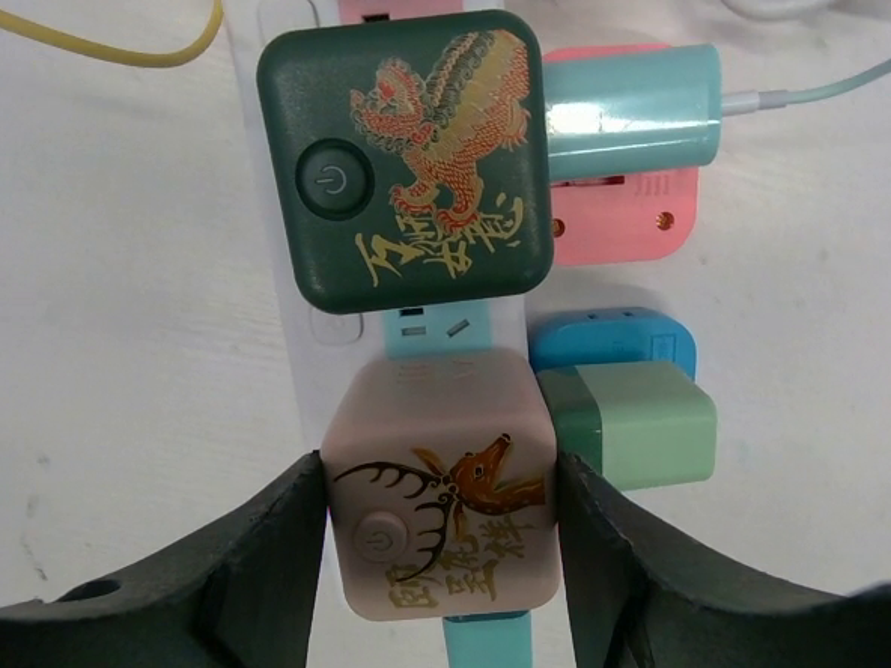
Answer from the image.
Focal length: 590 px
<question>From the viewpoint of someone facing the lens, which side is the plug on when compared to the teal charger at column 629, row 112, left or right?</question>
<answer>right</answer>
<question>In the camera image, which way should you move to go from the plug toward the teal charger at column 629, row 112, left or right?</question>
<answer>right</answer>
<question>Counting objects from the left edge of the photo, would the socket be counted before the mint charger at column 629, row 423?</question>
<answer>yes</answer>
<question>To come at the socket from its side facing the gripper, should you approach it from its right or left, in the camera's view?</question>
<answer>right</answer>
